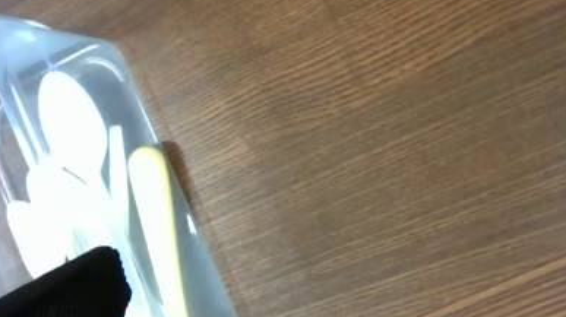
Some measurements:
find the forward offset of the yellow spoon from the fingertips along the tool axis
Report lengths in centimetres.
14.1
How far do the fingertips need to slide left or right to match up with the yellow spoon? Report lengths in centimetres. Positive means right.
-10.9
